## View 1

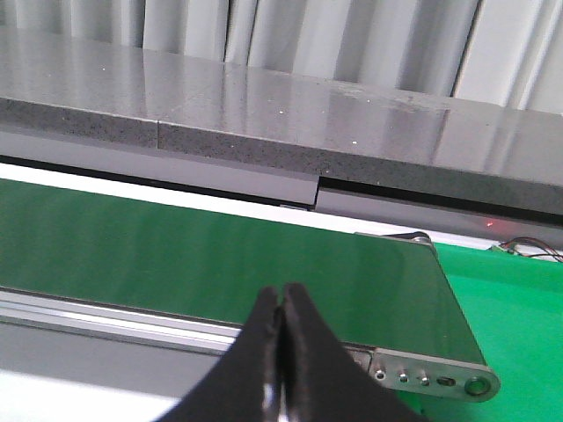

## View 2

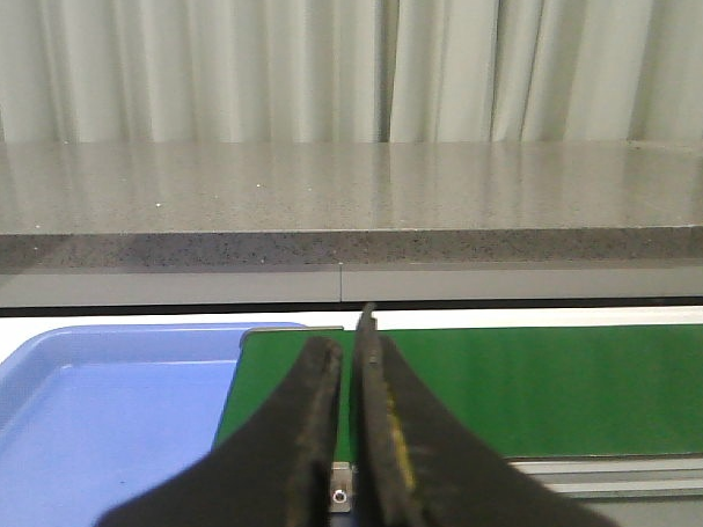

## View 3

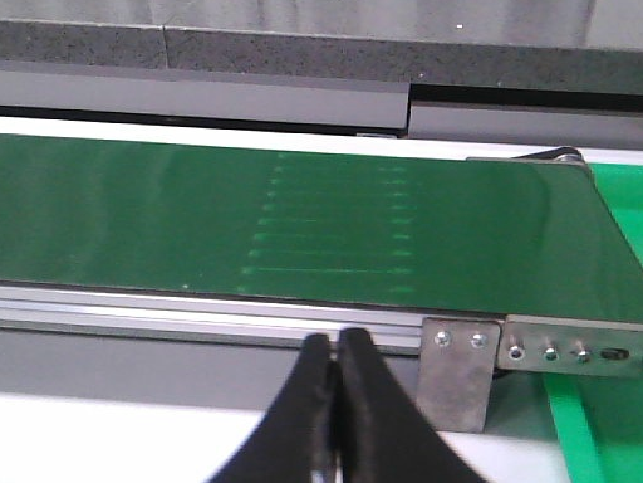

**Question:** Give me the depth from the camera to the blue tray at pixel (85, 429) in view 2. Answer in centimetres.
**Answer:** About 43.8cm from the camera.

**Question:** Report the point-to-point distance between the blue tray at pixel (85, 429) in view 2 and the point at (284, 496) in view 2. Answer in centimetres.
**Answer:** Just about 43.3cm.

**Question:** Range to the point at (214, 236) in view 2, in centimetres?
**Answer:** Maybe 60.0cm.

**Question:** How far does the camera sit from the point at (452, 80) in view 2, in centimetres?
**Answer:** It's 109.9cm away.

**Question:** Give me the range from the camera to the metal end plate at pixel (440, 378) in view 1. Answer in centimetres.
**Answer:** 27.5cm, roughly.

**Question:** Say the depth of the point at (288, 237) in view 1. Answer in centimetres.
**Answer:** 38.6cm or so.

